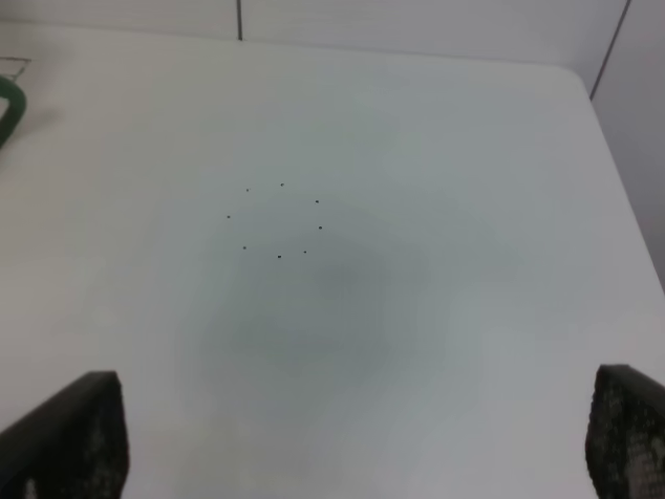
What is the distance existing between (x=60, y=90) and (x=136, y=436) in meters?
0.39

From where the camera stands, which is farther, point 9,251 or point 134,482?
point 9,251

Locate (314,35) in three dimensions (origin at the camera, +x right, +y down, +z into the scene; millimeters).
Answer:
(-20, -236, 707)

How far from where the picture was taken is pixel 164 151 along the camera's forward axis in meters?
0.58

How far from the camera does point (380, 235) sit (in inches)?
20.41

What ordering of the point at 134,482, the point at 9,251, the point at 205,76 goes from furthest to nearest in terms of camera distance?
the point at 205,76 > the point at 9,251 > the point at 134,482

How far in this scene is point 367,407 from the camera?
0.41 meters

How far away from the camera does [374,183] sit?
559 mm

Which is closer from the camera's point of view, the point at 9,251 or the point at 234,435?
the point at 234,435

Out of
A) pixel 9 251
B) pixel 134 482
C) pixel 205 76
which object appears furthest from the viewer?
pixel 205 76

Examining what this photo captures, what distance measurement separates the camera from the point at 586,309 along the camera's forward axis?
1.564ft

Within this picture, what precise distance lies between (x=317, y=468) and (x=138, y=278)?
0.20 meters

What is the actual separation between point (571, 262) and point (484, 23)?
308 millimetres

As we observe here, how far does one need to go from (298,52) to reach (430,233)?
0.29m

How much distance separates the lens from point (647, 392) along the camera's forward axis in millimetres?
105

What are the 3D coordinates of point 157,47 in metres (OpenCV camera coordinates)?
(-0.186, -0.215, 0.688)

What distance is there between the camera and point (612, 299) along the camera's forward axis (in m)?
0.48

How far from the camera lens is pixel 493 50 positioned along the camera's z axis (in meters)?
0.70

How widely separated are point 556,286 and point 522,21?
330 millimetres

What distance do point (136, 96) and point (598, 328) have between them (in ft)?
1.52

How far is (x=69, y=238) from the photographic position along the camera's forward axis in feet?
1.65

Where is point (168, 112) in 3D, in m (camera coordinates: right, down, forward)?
(-0.157, -0.131, 0.614)
